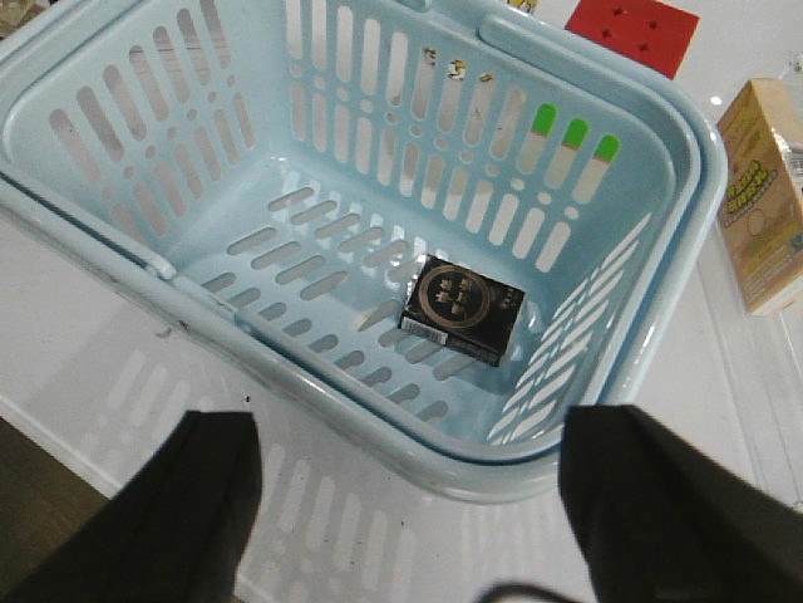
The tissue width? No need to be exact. Roughly 0.07 m.
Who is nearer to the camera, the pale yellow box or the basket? The basket sits closer.
